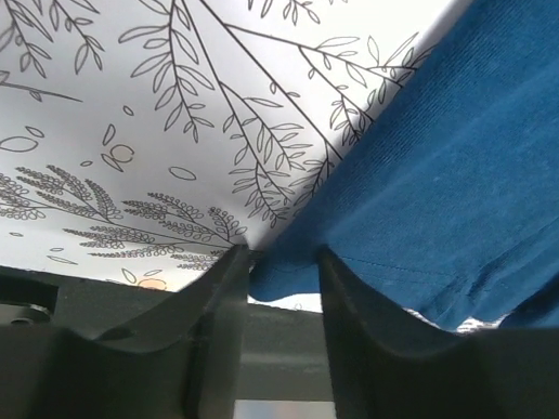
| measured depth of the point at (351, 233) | 14.5 cm. |
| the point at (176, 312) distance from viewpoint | 8.6 cm. |
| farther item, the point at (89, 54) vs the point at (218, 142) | The point at (218, 142). |
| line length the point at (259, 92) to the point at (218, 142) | 1.8 cm. |
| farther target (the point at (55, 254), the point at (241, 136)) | The point at (55, 254). |
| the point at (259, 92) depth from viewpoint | 10.0 cm. |
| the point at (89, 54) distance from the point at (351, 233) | 9.5 cm. |
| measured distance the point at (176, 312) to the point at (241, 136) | 4.7 cm. |
